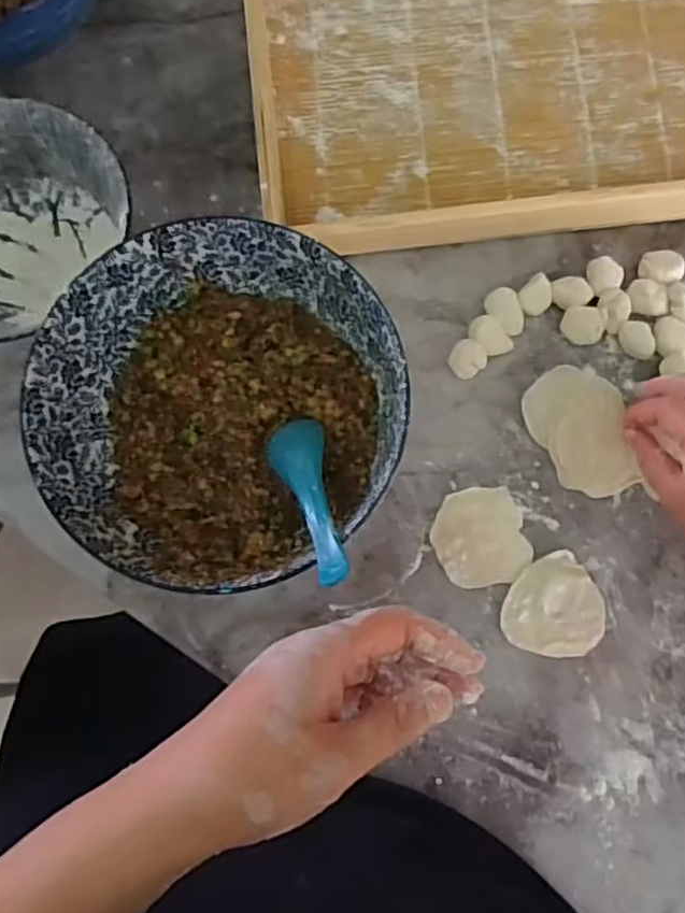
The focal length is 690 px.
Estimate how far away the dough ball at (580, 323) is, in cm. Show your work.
Endpoints: (559, 326), (605, 326)
Actual size ≈ 3.3 cm
Apparent size = 605 − 559 = 46 px
Depth = focal length × actual size / apparent size = 690 × 3.3 / 46 = 49.5 cm
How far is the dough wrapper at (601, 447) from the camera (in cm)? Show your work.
Endpoints: (584, 387), (613, 497)
Actual size ≈ 8.0 cm
Apparent size = √((613 − 584)² + (497 − 387)²) = 114 px
Depth = focal length × actual size / apparent size = 690 × 8.0 / 114 = 48.4 cm
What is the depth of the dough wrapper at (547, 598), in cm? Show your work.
Endpoints: (556, 551), (557, 659)
Actual size ≈ 7.4 cm
Apparent size = √((557 − 556)² + (659 − 551)²) = 108 px
Depth = focal length × actual size / apparent size = 690 × 7.4 / 108 = 47.3 cm
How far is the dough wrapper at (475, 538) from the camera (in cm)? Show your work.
Endpoints: (430, 543), (530, 544)
Actual size ≈ 6.9 cm
Apparent size = √((530 − 430)² + (544 − 543)²) = 100 px
Depth = focal length × actual size / apparent size = 690 × 6.9 / 100 = 47.6 cm
